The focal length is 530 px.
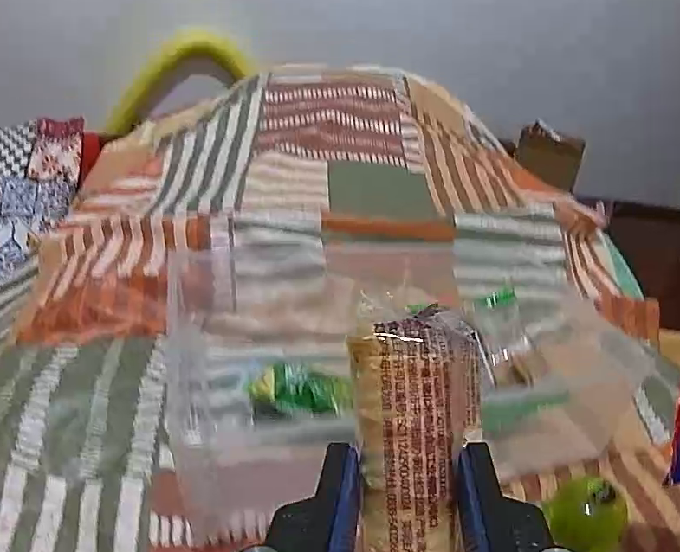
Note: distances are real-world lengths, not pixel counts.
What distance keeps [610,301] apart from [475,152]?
0.31 meters

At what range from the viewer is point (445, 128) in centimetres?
74.6

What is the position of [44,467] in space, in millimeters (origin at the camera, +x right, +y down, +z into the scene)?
(-169, 101, 251)

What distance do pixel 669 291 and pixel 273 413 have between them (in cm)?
189.0

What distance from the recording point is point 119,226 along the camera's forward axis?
472mm

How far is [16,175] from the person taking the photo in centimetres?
84.0

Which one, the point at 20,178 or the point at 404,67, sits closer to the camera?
the point at 20,178

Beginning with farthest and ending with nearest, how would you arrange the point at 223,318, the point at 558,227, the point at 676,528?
1. the point at 558,227
2. the point at 223,318
3. the point at 676,528

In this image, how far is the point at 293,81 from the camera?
0.71 metres

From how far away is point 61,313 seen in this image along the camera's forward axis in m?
0.39

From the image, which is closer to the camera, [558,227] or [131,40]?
[558,227]

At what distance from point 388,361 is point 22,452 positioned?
250mm

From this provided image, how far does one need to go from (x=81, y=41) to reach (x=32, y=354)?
4.500 feet

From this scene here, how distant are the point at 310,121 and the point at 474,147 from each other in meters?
0.24

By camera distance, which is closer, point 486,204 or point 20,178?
point 486,204

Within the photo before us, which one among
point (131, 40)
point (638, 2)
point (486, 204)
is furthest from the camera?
point (638, 2)

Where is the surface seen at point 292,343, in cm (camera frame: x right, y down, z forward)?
(-3.4, 4.8, 37.9)

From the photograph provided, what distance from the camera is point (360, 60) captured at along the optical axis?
1.55m

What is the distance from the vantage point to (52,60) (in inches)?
52.70

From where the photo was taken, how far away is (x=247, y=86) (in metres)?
0.73

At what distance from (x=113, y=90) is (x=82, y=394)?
4.657 feet

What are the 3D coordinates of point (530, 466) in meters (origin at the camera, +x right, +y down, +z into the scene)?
(0.108, 0.109, 0.276)

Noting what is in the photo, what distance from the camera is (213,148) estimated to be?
0.60m
